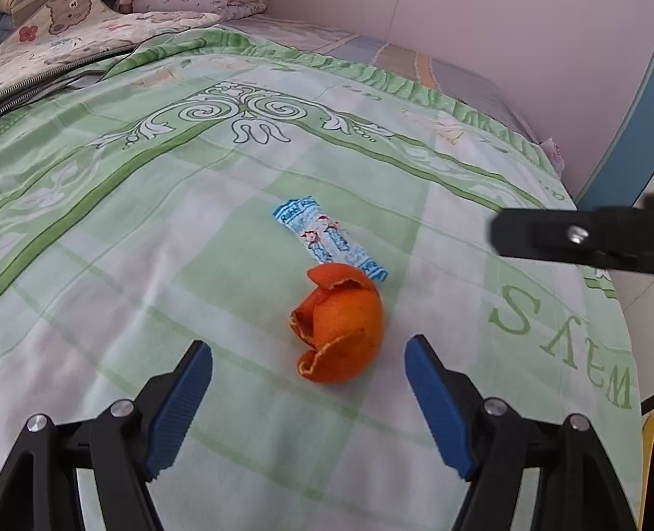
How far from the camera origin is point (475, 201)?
0.308 meters

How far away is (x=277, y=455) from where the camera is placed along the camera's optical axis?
0.122 metres

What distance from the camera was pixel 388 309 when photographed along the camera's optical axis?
0.187 meters

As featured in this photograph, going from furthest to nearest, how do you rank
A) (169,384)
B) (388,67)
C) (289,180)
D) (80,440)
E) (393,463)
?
(388,67), (289,180), (393,463), (169,384), (80,440)

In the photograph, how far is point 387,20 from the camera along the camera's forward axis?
110.2 cm

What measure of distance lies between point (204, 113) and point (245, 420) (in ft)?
1.054

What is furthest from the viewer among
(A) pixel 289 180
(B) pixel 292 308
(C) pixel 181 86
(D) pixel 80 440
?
(C) pixel 181 86

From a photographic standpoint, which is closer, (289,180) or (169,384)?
(169,384)

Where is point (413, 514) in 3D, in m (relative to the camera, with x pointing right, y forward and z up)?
(0.042, 0.111, -0.114)

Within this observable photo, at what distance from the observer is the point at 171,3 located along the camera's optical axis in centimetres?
79.1

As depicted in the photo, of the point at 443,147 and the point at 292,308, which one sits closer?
the point at 292,308

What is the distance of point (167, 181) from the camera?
0.734 ft

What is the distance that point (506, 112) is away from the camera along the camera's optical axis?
2.423 feet

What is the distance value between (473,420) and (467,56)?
152.1 cm

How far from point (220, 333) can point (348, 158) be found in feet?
0.718

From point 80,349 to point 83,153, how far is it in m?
0.214

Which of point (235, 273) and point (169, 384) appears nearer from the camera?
point (169, 384)

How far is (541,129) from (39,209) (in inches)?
66.96

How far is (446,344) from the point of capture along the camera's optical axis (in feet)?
0.591

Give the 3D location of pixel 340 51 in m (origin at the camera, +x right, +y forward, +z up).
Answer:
(0.047, 0.768, 0.607)

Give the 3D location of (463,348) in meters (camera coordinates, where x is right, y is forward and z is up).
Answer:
(0.084, 0.180, -0.051)

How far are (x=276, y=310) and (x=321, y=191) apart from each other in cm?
12.1

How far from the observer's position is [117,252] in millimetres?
172
